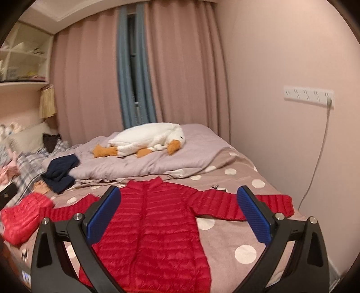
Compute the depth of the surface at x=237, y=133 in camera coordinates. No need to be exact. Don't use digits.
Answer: One hundred fifty-three centimetres.
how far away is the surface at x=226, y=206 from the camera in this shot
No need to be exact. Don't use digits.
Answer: Forty-seven centimetres.
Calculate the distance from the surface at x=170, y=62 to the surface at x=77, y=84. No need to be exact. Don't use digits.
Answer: One hundred nineteen centimetres.
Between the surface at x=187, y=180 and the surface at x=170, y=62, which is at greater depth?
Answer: The surface at x=170, y=62.
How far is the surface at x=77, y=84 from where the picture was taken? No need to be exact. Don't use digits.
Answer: One hundred twenty-five centimetres.
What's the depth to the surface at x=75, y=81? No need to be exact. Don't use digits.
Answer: One hundred twenty-three centimetres.
